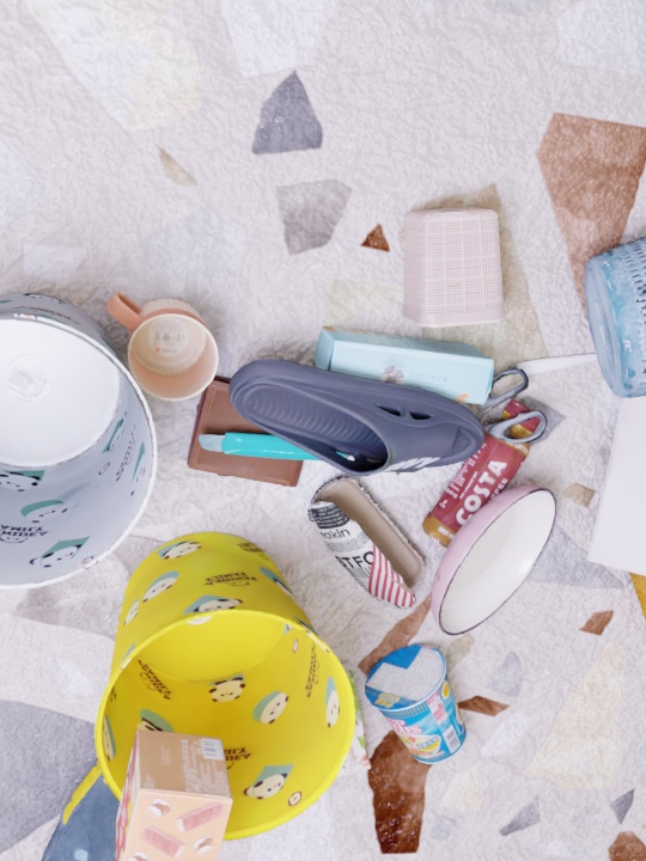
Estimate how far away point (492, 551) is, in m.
1.172
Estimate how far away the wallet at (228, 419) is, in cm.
114.4
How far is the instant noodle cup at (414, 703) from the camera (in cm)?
125.0
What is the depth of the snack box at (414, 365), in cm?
113.2
